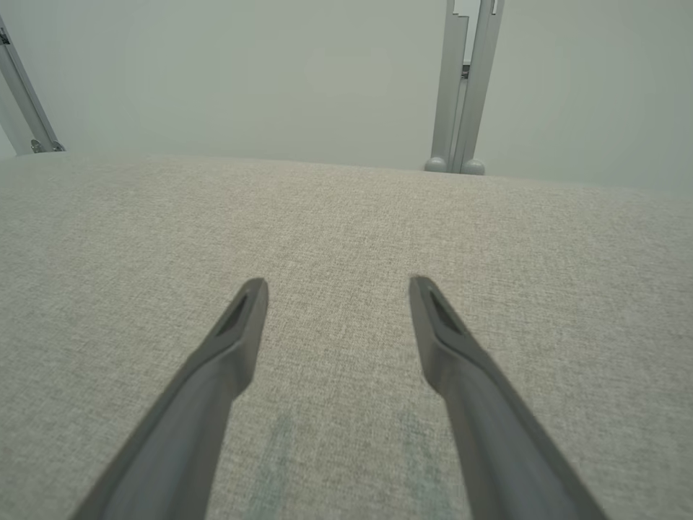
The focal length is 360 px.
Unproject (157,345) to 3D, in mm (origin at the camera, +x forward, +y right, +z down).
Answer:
(164, -90, 41)

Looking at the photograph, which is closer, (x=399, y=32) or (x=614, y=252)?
(x=614, y=252)

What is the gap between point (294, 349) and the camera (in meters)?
0.161

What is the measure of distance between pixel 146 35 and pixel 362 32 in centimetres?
43.5

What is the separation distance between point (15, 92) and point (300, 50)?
724mm

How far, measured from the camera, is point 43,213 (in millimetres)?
275

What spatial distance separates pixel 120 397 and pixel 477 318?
165 mm

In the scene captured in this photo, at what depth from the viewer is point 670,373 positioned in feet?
0.497

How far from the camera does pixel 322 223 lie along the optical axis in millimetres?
249

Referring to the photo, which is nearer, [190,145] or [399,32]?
[399,32]

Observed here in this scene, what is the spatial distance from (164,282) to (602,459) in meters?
0.216

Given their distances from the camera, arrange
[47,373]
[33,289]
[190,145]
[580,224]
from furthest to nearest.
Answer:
[190,145], [580,224], [33,289], [47,373]

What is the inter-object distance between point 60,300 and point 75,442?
9.7 cm

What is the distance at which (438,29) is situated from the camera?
562 millimetres

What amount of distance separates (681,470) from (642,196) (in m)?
0.249

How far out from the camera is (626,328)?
6.71 inches

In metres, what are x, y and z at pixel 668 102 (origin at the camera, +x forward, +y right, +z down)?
(0.543, 0.485, -0.237)

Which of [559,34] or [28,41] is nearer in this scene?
[559,34]

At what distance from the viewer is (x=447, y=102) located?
0.623m

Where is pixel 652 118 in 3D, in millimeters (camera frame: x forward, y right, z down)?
(560, 473, -220)

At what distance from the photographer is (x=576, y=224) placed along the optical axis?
0.812ft

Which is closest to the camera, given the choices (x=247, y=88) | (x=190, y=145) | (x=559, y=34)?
(x=559, y=34)

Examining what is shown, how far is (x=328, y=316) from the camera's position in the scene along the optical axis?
0.177 metres
